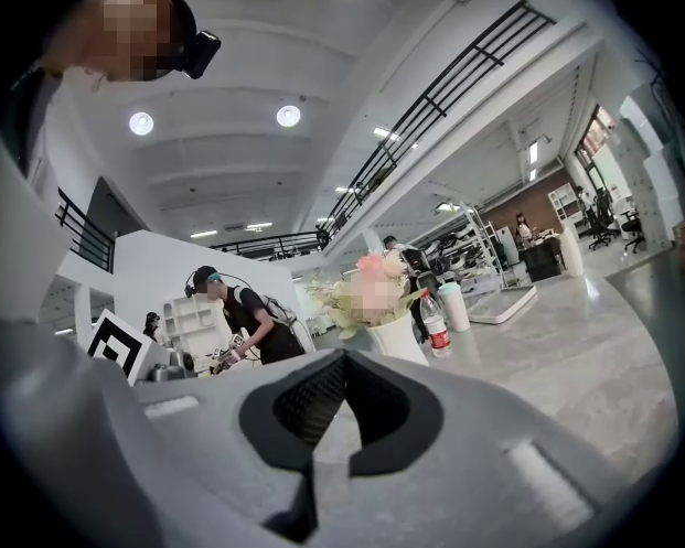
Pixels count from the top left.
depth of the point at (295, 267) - 5.08 meters
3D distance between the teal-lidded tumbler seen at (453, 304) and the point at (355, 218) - 3.78 meters
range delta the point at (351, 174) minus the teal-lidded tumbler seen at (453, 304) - 5.83 meters
